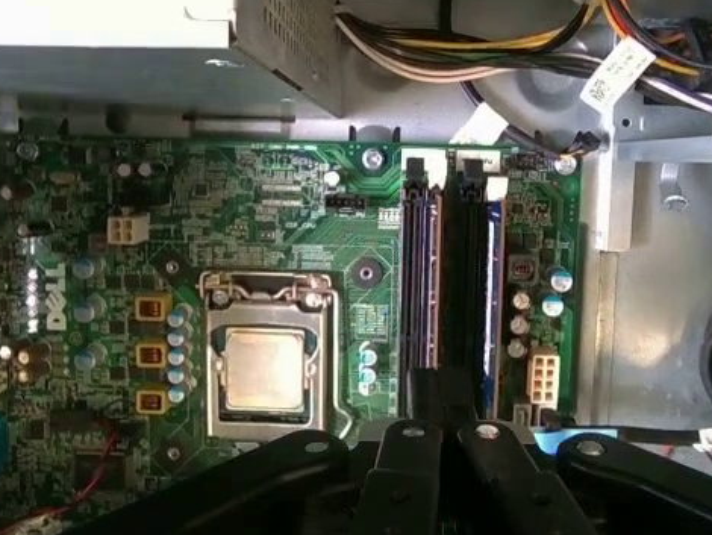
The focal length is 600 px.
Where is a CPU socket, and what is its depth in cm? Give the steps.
Position in the image: (273, 322)
Opposite edges: (208, 357), (337, 354)
Size in the image = sqrt((337 - 208)^2 + (357 - 354)^2) = 129 px
Actual size: about 4.9 cm
Depth = focal length * actual size / size in the image = 600 * 4.9 / 129 = 22.8 cm
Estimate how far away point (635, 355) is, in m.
0.248
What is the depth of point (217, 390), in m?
0.230
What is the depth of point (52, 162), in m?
0.229
